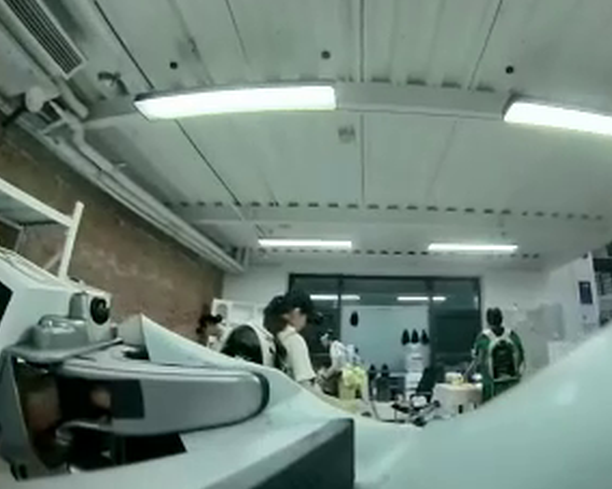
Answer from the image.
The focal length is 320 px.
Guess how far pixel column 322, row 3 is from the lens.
1.545 m
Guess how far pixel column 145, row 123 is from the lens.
2.717 m
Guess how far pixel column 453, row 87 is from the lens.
1.923 m
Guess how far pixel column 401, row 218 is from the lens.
3.798 m
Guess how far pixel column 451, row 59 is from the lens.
1.720 m
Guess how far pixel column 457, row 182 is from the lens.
3.052 m
